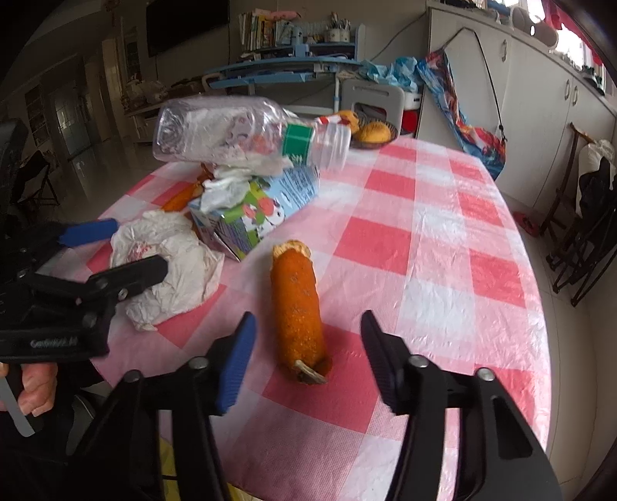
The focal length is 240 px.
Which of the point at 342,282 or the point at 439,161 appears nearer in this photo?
the point at 342,282

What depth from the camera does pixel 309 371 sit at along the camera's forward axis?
0.352 feet

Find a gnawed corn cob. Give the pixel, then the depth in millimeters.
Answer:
(296, 308), 127 millimeters

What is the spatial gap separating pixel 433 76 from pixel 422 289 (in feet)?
3.670

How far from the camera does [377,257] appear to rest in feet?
0.587

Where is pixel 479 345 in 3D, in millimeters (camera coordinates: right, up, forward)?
(113, -58, 119)

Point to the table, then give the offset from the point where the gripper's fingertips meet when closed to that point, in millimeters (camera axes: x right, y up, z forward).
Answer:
(424, 216), offset (116, 79, 87)

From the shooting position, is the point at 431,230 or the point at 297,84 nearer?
the point at 431,230

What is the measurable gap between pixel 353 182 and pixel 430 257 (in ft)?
0.421

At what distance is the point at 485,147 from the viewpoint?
2.619 ft

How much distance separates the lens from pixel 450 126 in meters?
0.838

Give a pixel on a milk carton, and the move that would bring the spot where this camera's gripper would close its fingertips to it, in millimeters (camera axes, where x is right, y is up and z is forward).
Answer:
(254, 207), offset (-42, 74, 41)

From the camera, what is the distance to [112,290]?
0.301ft

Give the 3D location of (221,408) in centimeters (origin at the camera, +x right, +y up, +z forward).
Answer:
(-2.8, -4.8, 6.1)

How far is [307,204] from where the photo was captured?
229 mm

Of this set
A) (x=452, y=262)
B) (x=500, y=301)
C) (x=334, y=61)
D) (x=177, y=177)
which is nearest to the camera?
(x=500, y=301)

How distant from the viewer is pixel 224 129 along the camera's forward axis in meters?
0.155

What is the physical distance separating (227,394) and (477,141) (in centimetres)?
125.0

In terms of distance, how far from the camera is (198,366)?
0.237 ft

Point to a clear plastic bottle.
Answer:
(231, 126)

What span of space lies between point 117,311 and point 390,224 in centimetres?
24.8
